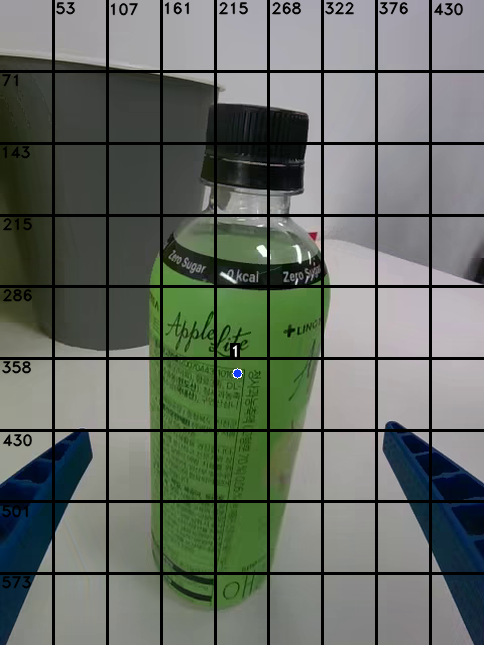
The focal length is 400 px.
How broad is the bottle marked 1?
approx. 58 millimetres
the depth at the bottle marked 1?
approx. 120 millimetres
